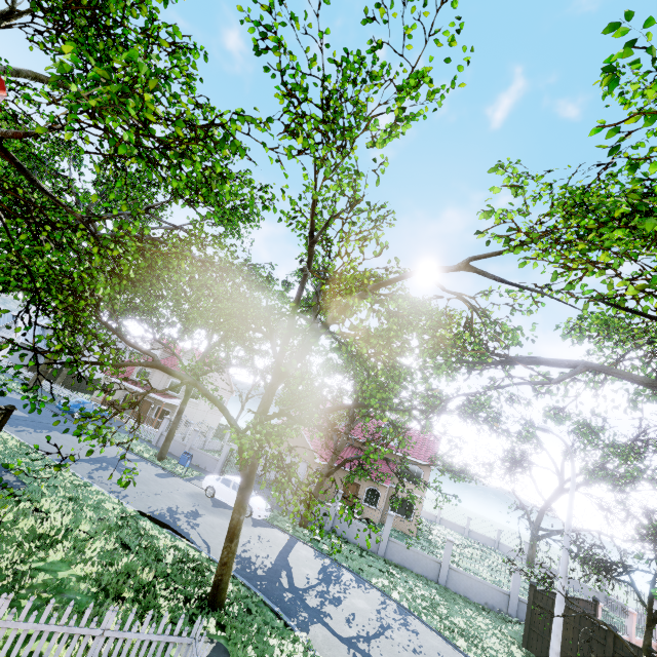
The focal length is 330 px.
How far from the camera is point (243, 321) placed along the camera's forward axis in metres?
12.1

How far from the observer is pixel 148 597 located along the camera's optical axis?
28.8 ft

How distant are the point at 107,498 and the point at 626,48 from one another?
1930 cm

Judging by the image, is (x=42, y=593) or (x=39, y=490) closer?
(x=42, y=593)

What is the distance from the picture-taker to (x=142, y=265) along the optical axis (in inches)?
206

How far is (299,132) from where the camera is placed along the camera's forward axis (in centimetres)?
457

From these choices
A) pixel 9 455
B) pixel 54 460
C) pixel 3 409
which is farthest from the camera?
pixel 54 460

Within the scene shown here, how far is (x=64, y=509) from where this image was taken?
11609mm

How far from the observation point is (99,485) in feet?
51.1

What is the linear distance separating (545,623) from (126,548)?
17330mm

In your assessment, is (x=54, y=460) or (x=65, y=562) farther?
(x=54, y=460)

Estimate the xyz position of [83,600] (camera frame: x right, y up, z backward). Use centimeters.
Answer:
(-587, -651, -787)

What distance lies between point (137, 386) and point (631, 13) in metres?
39.7

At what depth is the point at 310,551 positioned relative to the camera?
17.1 meters

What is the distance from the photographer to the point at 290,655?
8812mm

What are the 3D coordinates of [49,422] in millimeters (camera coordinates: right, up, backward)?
(-19753, -6657, -23281)

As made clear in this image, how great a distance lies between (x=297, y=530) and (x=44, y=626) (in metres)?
15.8

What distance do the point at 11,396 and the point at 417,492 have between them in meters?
35.5

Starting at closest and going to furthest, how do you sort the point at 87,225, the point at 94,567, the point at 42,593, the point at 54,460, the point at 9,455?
the point at 87,225, the point at 42,593, the point at 94,567, the point at 9,455, the point at 54,460

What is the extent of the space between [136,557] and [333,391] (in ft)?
27.4

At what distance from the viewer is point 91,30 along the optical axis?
6633mm

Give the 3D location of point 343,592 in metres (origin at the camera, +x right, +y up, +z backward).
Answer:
(0.62, -11.07, -13.76)

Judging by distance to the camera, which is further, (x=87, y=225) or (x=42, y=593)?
(x=42, y=593)
